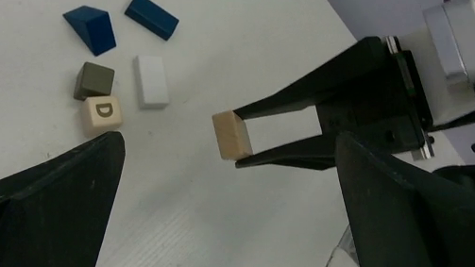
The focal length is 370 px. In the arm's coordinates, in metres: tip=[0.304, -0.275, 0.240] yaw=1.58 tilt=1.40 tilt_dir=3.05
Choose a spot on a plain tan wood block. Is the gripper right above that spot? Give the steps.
Plain tan wood block: pixel (234, 146)
Going straight down, the gripper lands at: (84, 243)
Error right in the image ≈ 0.057 m
Error up in the image ≈ 0.050 m
Image right, in the arm's axes = (cos(yaw), sin(yaw)) = (cos(1.58), sin(1.58)) = (-0.009, 1.000)
Image up, in the arm's axes = (-sin(yaw), cos(yaw)) = (-1.000, -0.009)
Move = error right * image right + error up * image up = 0.057 * (-0.009, 1.000) + 0.050 * (-1.000, -0.009) = (-0.051, 0.057) m
Target = tip + move = (0.304, -0.275) + (-0.051, 0.057) = (0.253, -0.218) m
Distance to move = sqrt((-0.051)^2 + 0.057^2) = 0.076 m
Lined up (within 0.02 m)? 0.076 >= 0.02, so no
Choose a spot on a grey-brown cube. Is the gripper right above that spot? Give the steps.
Grey-brown cube: pixel (95, 79)
Going straight down, the gripper lands at: (84, 243)
Error right in the image ≈ -0.030 m, after correcting for the viewing angle (in raw pixels, the point is right of the landing spot)
Error up in the image ≈ 0.143 m
Image right, in the arm's axes = (cos(yaw), sin(yaw)) = (cos(1.58), sin(1.58)) = (-0.009, 1.000)
Image up, in the arm's axes = (-sin(yaw), cos(yaw)) = (-1.000, -0.009)
Move = error right * image right + error up * image up = -0.030 * (-0.009, 1.000) + 0.143 * (-1.000, -0.009) = (-0.143, -0.031) m
Target = tip + move = (0.304, -0.275) + (-0.143, -0.031) = (0.161, -0.306) m
Distance to move = sqrt((-0.143)^2 + (-0.031)^2) = 0.146 m
Lined up (within 0.02 m)? 0.146 >= 0.02, so no
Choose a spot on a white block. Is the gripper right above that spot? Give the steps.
White block: pixel (152, 89)
Going straight down, the gripper lands at: (84, 243)
Error right in the image ≈ 0.036 m
Error up in the image ≈ 0.169 m
Image right, in the arm's axes = (cos(yaw), sin(yaw)) = (cos(1.58), sin(1.58)) = (-0.009, 1.000)
Image up, in the arm's axes = (-sin(yaw), cos(yaw)) = (-1.000, -0.009)
Move = error right * image right + error up * image up = 0.036 * (-0.009, 1.000) + 0.169 * (-1.000, -0.009) = (-0.169, 0.034) m
Target = tip + move = (0.304, -0.275) + (-0.169, 0.034) = (0.135, -0.241) m
Distance to move = sqrt((-0.169)^2 + 0.034^2) = 0.172 m
Lined up (within 0.02 m)? 0.172 >= 0.02, so no
